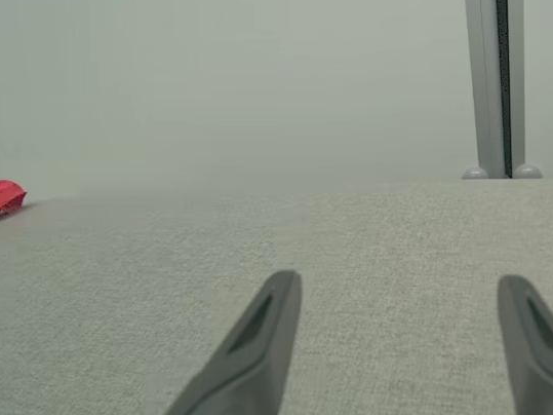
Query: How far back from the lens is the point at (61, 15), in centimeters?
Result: Roughly 87.9 cm from the viewpoint.
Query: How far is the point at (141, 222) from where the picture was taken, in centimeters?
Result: The camera is 47.7 cm from the point at (141, 222).
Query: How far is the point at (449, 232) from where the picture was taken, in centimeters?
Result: It's 31.3 cm away.
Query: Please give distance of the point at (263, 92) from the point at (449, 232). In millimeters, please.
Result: Looks like 508 mm.
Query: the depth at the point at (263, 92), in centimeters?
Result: Close to 77.1 cm.
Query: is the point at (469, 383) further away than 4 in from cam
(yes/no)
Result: yes
